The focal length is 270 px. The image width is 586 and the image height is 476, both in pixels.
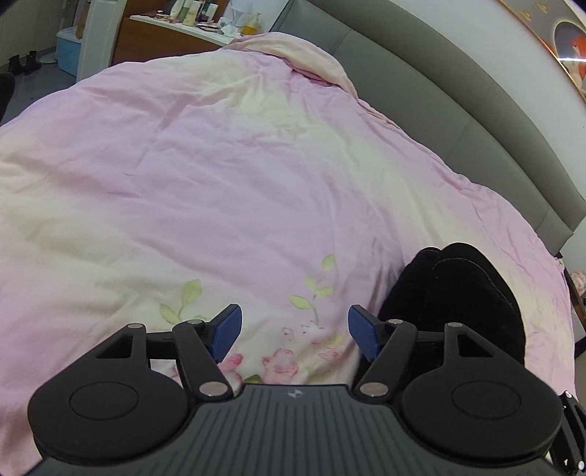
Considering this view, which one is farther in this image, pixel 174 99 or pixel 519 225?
pixel 519 225

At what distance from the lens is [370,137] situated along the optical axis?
0.607 metres

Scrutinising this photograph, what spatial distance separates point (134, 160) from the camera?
0.827 ft

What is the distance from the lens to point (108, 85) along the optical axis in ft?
0.856

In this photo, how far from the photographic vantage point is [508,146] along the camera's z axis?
87.9 centimetres

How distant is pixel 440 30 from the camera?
31.52 inches

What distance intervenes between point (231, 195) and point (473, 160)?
1.089 m

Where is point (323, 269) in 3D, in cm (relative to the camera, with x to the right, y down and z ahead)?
(3.3, 2.8, 29.4)

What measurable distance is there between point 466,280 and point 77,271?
1.134ft

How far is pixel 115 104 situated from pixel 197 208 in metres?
0.196

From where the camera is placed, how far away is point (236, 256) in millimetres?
254

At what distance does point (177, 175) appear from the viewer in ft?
0.903

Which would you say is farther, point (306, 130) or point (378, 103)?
point (378, 103)

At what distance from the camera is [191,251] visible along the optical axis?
0.234 m

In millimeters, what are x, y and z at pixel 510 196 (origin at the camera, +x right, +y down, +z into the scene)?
(977, -213, 931)

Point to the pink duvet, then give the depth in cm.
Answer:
(219, 164), 31.7 cm

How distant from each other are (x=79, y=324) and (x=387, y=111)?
1.128 meters

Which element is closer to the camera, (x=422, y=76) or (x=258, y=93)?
(x=258, y=93)
